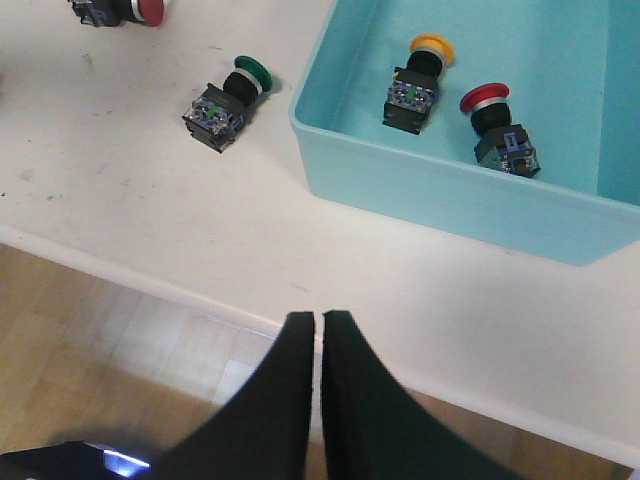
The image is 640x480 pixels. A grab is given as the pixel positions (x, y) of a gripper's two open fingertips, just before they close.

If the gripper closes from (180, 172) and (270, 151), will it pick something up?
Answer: No

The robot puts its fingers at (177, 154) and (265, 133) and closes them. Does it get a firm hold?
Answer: No

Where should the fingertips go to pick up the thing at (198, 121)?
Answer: [[185, 106], [251, 144]]

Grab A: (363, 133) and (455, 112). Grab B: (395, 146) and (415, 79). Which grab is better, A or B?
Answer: B

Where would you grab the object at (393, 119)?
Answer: [[374, 101], [439, 121]]

